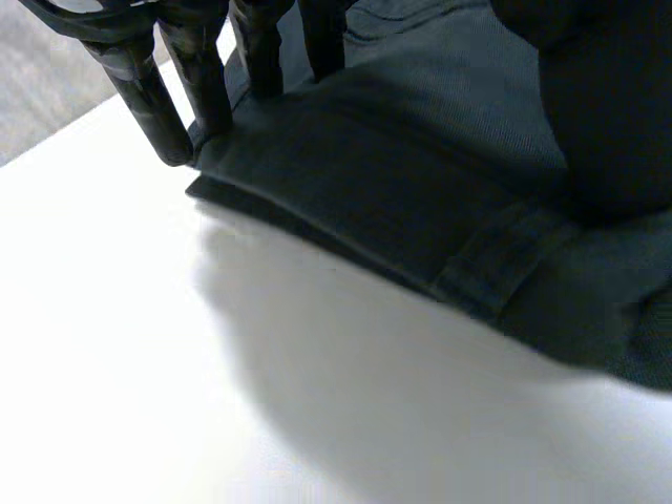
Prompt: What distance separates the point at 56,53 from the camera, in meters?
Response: about 0.499 meters

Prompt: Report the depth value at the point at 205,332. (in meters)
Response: about 0.284 meters

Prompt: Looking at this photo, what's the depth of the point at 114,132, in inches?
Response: about 18.9 inches

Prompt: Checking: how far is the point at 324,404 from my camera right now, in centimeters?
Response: about 24.0 centimeters

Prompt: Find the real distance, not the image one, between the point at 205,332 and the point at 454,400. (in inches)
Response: about 6.6 inches

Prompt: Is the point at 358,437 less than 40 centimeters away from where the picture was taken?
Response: yep

